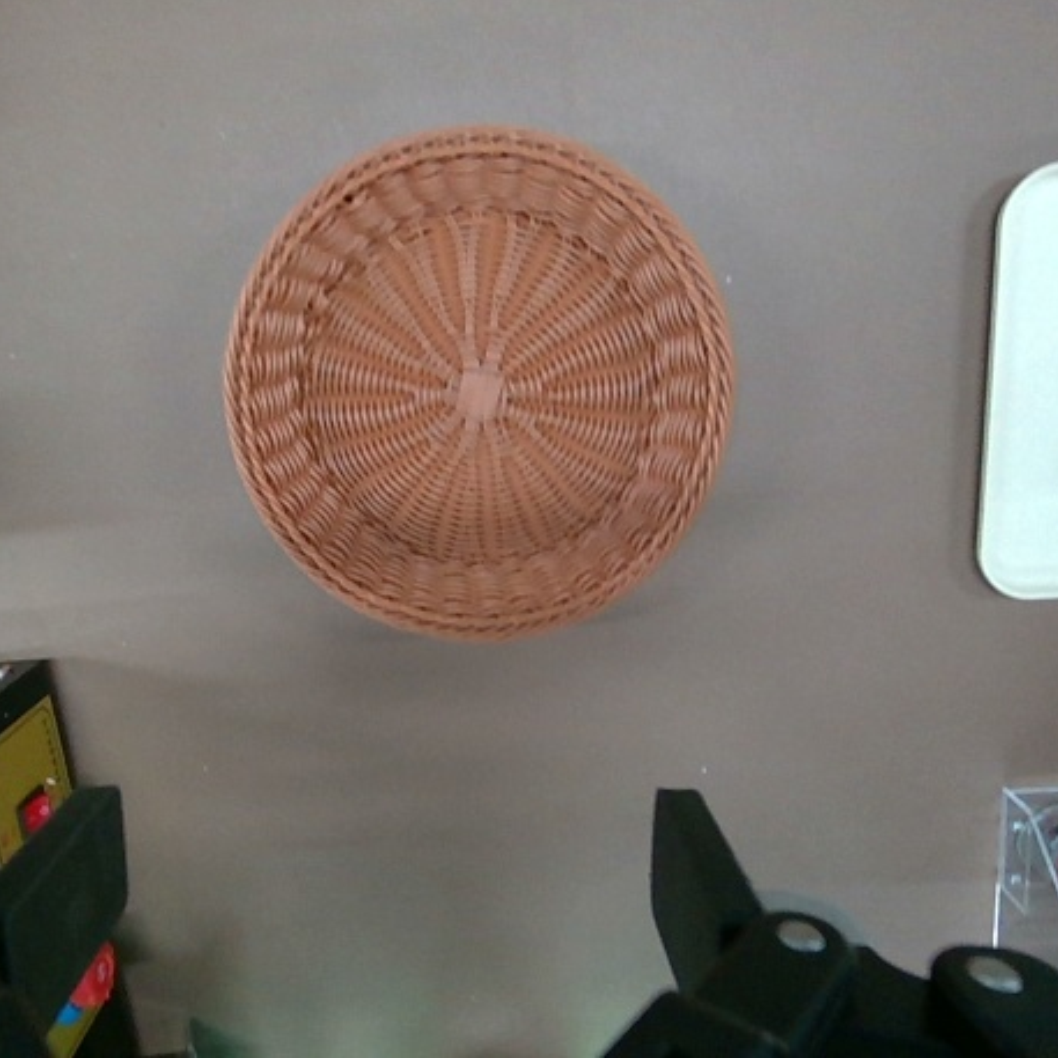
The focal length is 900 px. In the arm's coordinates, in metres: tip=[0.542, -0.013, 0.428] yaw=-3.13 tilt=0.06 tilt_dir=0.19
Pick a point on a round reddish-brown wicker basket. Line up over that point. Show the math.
Round reddish-brown wicker basket: pixel (480, 364)
Spot straight below the gripper: (476, 482)
Offset right in the picture: about 0.003 m
Offset up in the picture: about 0.074 m
Picture right, in the arm's axes = (cos(yaw), sin(yaw)) = (cos(-3.13), sin(-3.13)) = (-1.000, -0.012)
Picture up, in the arm's axes = (-sin(yaw), cos(yaw)) = (0.012, -1.000)
Move = offset right * picture right + offset up * picture up = 0.003 * (-1.000, -0.012) + 0.074 * (0.012, -1.000) = (-0.002, -0.074) m
Target = tip + move = (0.542, -0.013) + (-0.002, -0.074) = (0.540, -0.087) m
Distance to move = sqrt((-0.002)^2 + (-0.074)^2) = 0.074 m
Lined up to begin with (within 0.02 m)? 0.074 >= 0.02, so no
